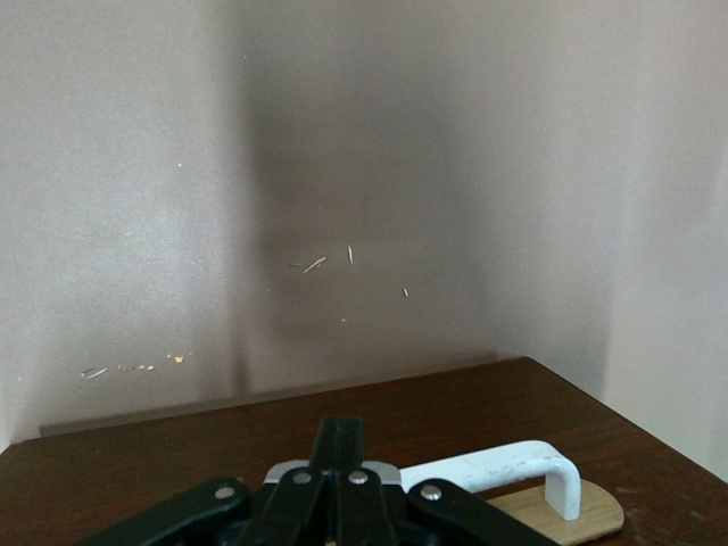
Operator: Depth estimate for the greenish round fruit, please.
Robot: not in frame
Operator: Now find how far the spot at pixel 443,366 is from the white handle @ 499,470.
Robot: about 6.2 inches
